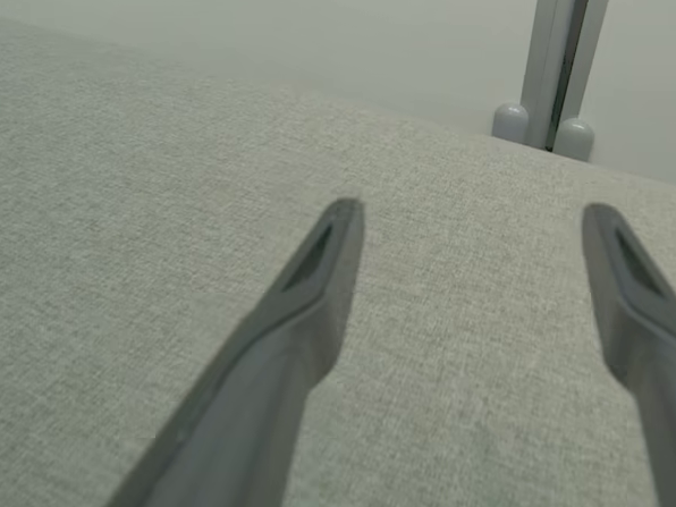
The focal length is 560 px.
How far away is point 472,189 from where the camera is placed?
0.819 feet

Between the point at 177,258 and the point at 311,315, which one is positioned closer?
the point at 311,315

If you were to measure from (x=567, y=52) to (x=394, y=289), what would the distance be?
413mm

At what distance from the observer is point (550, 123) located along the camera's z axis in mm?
548

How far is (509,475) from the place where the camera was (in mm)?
148

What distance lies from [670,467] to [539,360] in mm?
114

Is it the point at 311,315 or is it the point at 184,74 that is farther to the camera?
the point at 184,74

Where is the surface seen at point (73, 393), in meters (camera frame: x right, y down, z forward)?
(-0.071, 0.037, 0.179)

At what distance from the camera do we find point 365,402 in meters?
0.17

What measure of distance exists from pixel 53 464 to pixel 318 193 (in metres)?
0.13

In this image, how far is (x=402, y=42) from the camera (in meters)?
0.57

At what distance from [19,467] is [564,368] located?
0.15m

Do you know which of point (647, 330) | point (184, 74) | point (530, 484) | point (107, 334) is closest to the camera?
point (647, 330)

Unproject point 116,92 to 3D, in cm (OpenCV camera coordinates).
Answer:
(-11.8, -8.9, 33.1)

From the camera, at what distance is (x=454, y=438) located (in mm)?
158

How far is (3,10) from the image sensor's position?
0.87m

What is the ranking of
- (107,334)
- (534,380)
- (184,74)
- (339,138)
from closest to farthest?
(534,380)
(107,334)
(339,138)
(184,74)

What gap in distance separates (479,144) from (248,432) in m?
0.25

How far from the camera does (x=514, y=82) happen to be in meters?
0.53

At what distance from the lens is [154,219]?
9.25 inches

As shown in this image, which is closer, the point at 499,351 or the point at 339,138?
the point at 499,351

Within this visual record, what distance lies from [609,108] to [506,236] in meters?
0.36

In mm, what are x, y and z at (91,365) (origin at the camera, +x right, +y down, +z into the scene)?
(-69, 31, 185)
